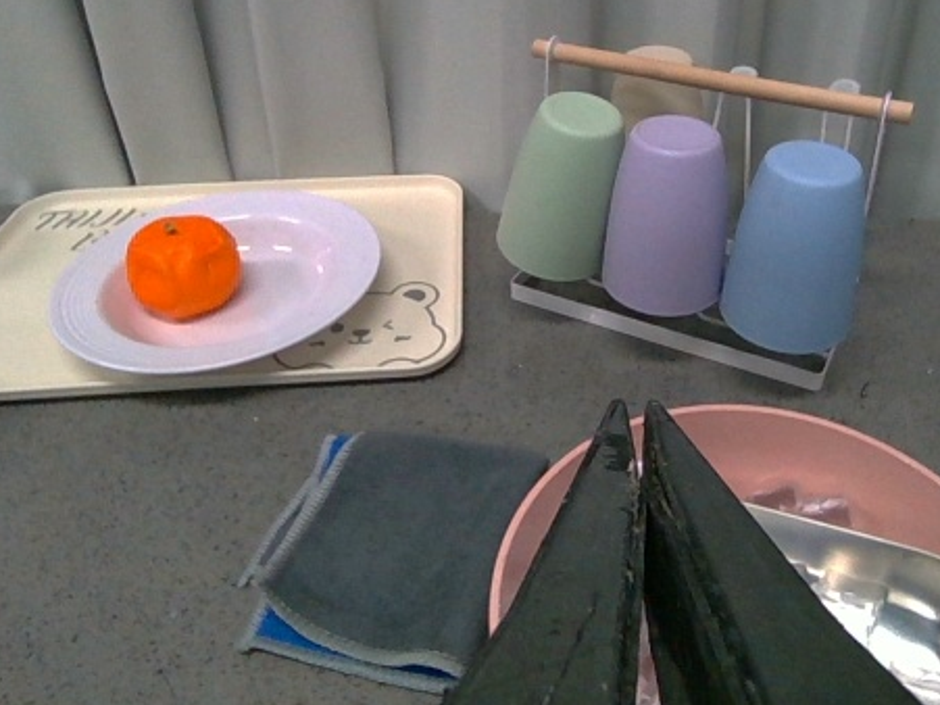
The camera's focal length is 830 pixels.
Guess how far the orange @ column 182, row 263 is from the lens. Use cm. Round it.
It's about 56 centimetres away.
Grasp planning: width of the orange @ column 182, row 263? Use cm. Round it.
Close to 8 centimetres.
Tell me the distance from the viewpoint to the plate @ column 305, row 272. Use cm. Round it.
The depth is 65 centimetres.
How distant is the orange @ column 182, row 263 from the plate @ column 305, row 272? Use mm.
I'd say 102 millimetres.
